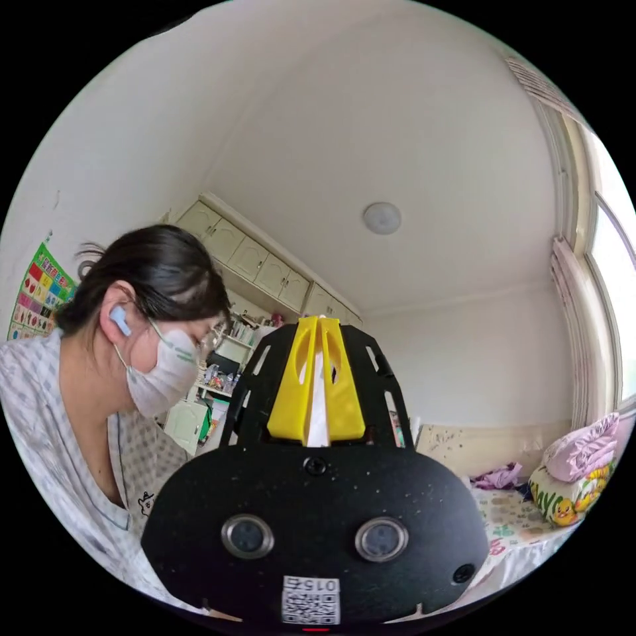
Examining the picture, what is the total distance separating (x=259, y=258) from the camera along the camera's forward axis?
2.268 meters

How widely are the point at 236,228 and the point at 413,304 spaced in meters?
2.757

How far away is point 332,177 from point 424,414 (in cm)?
270.7

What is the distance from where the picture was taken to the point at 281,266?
2493 millimetres

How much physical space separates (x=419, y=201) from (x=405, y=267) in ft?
2.947

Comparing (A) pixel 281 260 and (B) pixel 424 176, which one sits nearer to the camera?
(B) pixel 424 176

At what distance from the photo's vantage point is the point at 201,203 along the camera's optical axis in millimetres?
1731

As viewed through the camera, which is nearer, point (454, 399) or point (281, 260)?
point (454, 399)

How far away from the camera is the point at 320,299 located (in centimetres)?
285.4

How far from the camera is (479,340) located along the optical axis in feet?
5.936

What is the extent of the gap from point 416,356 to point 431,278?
105.9 cm

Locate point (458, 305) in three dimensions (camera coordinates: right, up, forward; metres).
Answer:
(1.949, 0.273, 2.207)

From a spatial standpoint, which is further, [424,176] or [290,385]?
[424,176]

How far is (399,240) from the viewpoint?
1777mm

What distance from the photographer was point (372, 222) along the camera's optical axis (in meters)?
1.670

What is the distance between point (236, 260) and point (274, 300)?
2.410 feet

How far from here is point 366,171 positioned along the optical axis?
1206mm

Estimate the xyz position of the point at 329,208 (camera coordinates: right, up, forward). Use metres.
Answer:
(0.095, 1.158, 1.650)

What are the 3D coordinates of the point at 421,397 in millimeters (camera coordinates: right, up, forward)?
(1282, -905, 2051)

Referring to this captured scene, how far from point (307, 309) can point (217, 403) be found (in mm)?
1753

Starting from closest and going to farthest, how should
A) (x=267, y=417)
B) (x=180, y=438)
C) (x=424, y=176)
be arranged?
(x=267, y=417) < (x=424, y=176) < (x=180, y=438)

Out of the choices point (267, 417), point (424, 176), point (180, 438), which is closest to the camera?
point (267, 417)

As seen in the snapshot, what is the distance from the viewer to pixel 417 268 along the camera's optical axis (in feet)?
6.717
